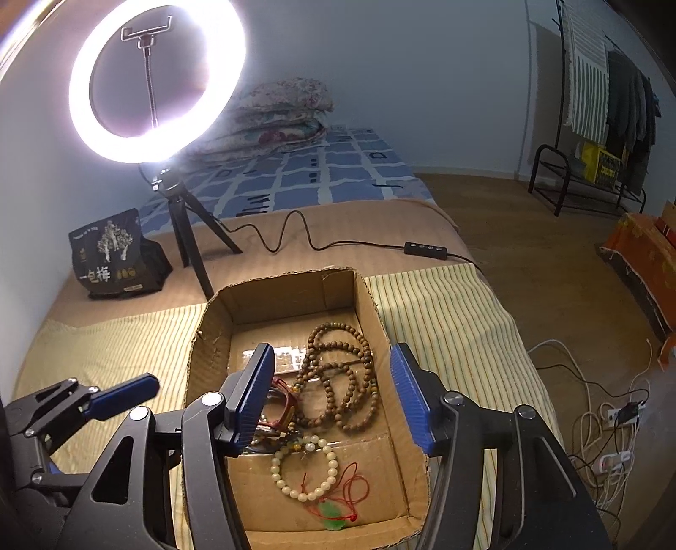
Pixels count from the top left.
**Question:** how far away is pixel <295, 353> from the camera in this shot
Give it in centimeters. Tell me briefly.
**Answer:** Approximately 26.8 centimetres.

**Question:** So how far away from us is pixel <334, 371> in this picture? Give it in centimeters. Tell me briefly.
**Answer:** The camera is 25.2 centimetres from pixel <334, 371>.

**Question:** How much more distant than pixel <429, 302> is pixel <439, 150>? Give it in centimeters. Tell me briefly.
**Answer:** Pixel <439, 150> is farther by 110.9 centimetres.

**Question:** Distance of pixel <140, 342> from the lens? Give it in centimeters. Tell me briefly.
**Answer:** The camera is 29.5 centimetres from pixel <140, 342>.

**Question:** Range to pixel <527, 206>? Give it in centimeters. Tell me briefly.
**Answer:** Its depth is about 117.9 centimetres.

